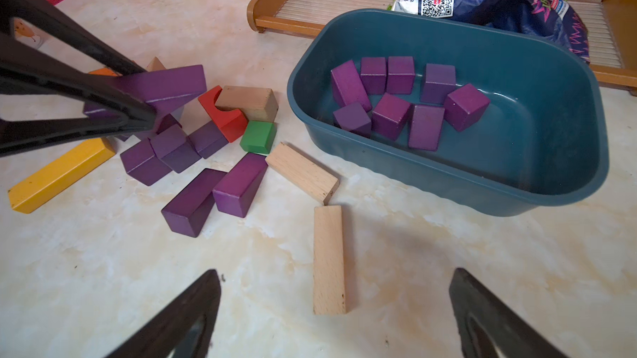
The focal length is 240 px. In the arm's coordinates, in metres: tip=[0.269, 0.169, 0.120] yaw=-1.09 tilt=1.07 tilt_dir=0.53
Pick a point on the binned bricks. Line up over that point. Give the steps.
Binned bricks: pixel (391, 115)
Spot straight below the gripper: (344, 301)
Gap right in the picture ≈ 0.049 m
Gap up in the picture ≈ 0.145 m
Picture right, in the arm's axes = (cos(yaw), sin(yaw)) = (cos(-1.09), sin(-1.09)) = (0.462, -0.887)
Picture up, in the arm's axes = (-sin(yaw), cos(yaw)) = (0.887, 0.462)
Move = gap right × picture right + gap up × picture up = 0.049 × (0.462, -0.887) + 0.145 × (0.887, 0.462) = (0.151, 0.024) m
Target = tip + move = (0.269, 0.169) + (0.151, 0.024) = (0.420, 0.193) m
Length of the move = √(0.151² + 0.024²) = 0.153 m
Lined up already (within 0.02 m)? 0.153 ≥ 0.02, so no
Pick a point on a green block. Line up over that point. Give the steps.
Green block: pixel (257, 137)
Spot straight below the gripper: (344, 301)
Gap right in the picture ≈ -0.092 m
Gap up in the picture ≈ 0.142 m
Picture right, in the arm's axes = (cos(yaw), sin(yaw)) = (cos(-1.09), sin(-1.09)) = (0.462, -0.887)
Picture up, in the arm's axes = (-sin(yaw), cos(yaw)) = (0.887, 0.462)
Move = gap right × picture right + gap up × picture up = -0.092 × (0.462, -0.887) + 0.142 × (0.887, 0.462) = (0.083, 0.147) m
Target = tip + move = (0.269, 0.169) + (0.083, 0.147) = (0.352, 0.316) m
Length of the move = √(0.083² + 0.147²) = 0.169 m
Lined up already (within 0.02 m)? 0.169 ≥ 0.02, so no
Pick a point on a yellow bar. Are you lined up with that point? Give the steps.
Yellow bar: pixel (61, 175)
Spot straight below the gripper: (344, 301)
Gap right in the picture ≈ -0.297 m
Gap up in the picture ≈ 0.103 m
Picture right, in the arm's axes = (cos(yaw), sin(yaw)) = (cos(-1.09), sin(-1.09)) = (0.462, -0.887)
Picture up, in the arm's axes = (-sin(yaw), cos(yaw)) = (0.887, 0.462)
Move = gap right × picture right + gap up × picture up = -0.297 × (0.462, -0.887) + 0.103 × (0.887, 0.462) = (-0.046, 0.311) m
Target = tip + move = (0.269, 0.169) + (-0.046, 0.311) = (0.223, 0.480) m
Length of the move = √((-0.046)² + 0.311²) = 0.314 m
Lined up (within 0.02 m)? 0.314 ≥ 0.02, so no
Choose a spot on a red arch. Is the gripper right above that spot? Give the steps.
Red arch: pixel (227, 119)
Spot straight below the gripper: (344, 301)
Gap right in the picture ≈ -0.124 m
Gap up in the picture ≈ 0.156 m
Picture right, in the arm's axes = (cos(yaw), sin(yaw)) = (cos(-1.09), sin(-1.09)) = (0.462, -0.887)
Picture up, in the arm's axes = (-sin(yaw), cos(yaw)) = (0.887, 0.462)
Move = gap right × picture right + gap up × picture up = -0.124 × (0.462, -0.887) + 0.156 × (0.887, 0.462) = (0.081, 0.182) m
Target = tip + move = (0.269, 0.169) + (0.081, 0.182) = (0.350, 0.351) m
Length of the move = √(0.081² + 0.182²) = 0.199 m
Lined up (within 0.02 m)? 0.199 ≥ 0.02, so no
